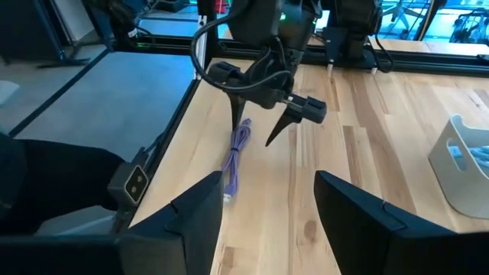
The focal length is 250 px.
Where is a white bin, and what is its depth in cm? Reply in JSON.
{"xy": [464, 183], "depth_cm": 33.6}
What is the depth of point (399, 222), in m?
0.062
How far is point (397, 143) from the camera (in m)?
0.448
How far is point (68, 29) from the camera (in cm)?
242.7
